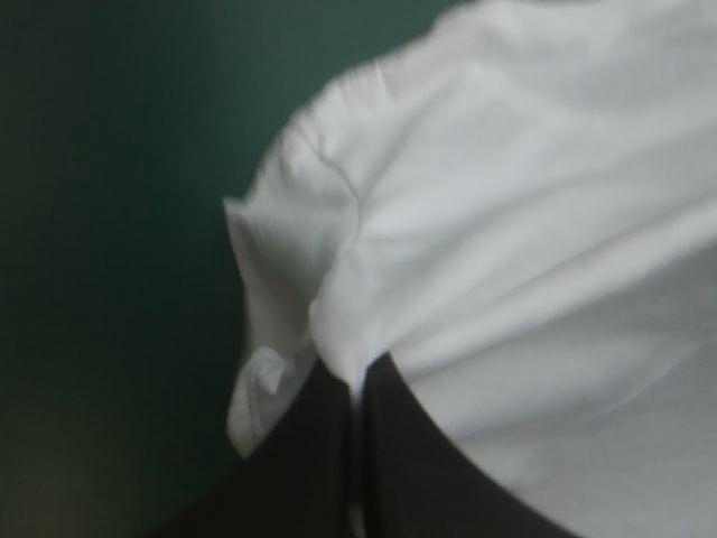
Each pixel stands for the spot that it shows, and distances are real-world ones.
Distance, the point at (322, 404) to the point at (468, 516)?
Around 3.4 cm, point to point.
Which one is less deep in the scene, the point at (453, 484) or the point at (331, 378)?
The nearer one is the point at (453, 484).
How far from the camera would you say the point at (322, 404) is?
Close to 9.1 cm.
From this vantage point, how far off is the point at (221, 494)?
Roughly 6.7 cm from the viewpoint.
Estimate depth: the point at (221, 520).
Somewhere near 6.1 cm.
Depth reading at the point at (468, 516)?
That's 6.2 cm.
